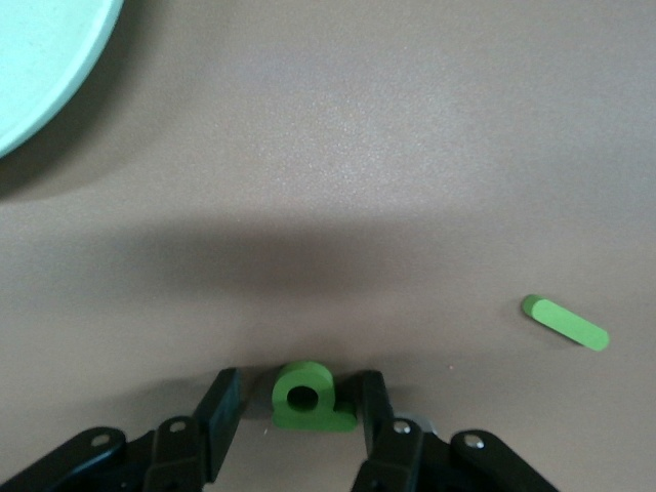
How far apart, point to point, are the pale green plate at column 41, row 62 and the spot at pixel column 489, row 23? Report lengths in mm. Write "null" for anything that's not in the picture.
~155 millimetres.
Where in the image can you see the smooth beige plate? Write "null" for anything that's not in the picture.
null
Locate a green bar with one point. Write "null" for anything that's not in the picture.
column 564, row 323
